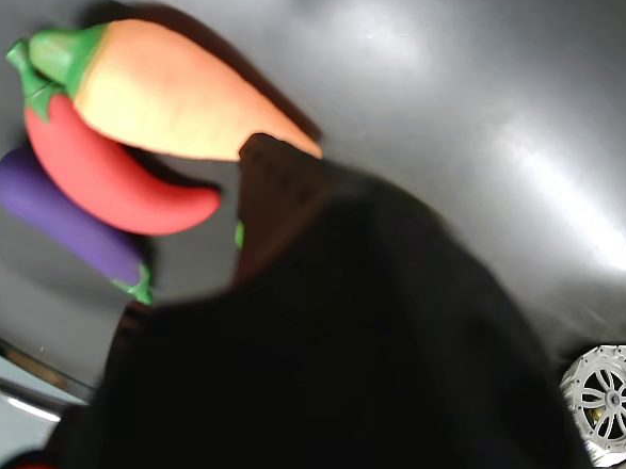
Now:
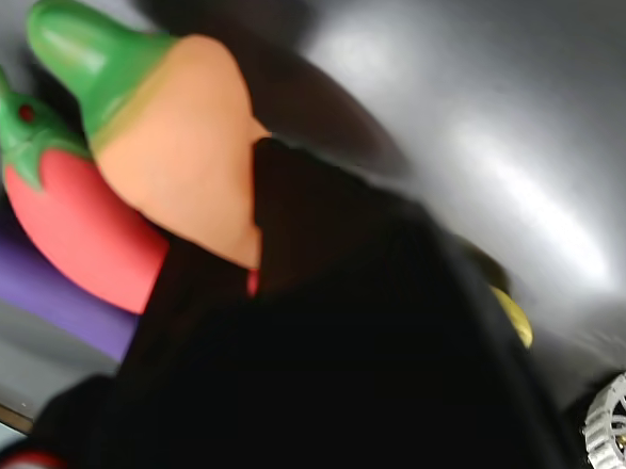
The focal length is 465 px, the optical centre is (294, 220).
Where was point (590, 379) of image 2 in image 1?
[562, 349]
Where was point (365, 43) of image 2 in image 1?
[262, 19]
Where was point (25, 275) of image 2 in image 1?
[38, 197]
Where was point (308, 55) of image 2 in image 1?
[224, 31]
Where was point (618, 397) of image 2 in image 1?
[591, 369]
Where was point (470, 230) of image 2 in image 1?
[381, 168]
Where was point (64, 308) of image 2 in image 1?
[65, 225]
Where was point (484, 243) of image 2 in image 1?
[397, 181]
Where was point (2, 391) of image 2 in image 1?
[23, 335]
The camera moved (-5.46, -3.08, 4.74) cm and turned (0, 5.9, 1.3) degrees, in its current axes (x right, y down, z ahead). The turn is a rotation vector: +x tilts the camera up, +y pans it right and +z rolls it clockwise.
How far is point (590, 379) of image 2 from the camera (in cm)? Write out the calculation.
In image 1: (562, 349)
Lens distortion: too large to triangulate
Depth ≈ 30.3 cm
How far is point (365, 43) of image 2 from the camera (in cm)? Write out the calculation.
In image 1: (262, 19)
Lens distortion: too large to triangulate
Depth ≈ 12.8 cm
